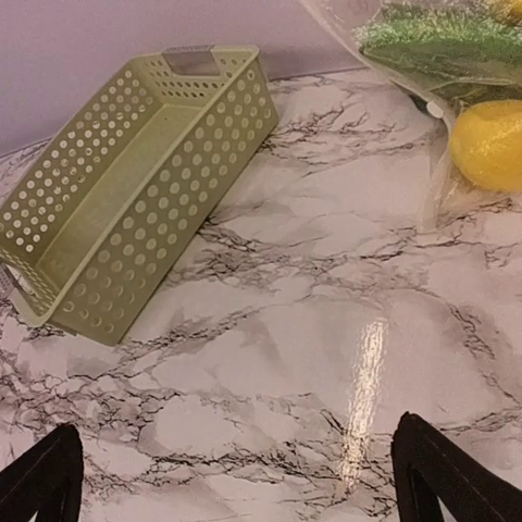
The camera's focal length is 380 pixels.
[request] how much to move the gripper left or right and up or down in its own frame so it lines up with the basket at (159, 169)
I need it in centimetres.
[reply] left 5.2, up 3.1
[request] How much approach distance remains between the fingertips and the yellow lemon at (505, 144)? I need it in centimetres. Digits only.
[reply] 13.7
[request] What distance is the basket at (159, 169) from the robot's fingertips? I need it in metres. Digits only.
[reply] 0.209
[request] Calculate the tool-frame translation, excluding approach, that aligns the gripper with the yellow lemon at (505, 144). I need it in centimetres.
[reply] right 17.3, up 7.1
